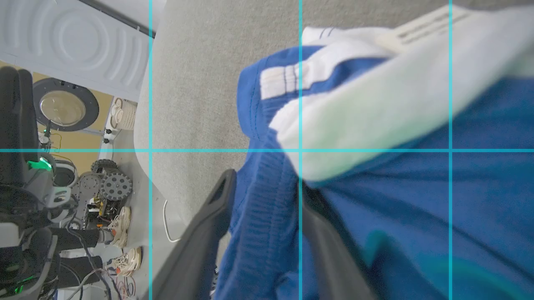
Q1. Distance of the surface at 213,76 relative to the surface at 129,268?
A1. ~1452 millimetres

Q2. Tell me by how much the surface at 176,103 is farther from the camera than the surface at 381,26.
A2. About 210 millimetres.

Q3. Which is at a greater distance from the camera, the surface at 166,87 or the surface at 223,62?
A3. The surface at 166,87 is farther.

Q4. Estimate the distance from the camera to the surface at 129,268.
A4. Its depth is about 1218 millimetres.

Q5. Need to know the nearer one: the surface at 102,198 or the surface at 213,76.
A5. The surface at 213,76 is nearer.

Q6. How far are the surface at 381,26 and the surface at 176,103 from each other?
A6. It's about 292 millimetres.

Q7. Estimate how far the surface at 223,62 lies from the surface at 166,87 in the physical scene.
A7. My estimate is 202 millimetres.

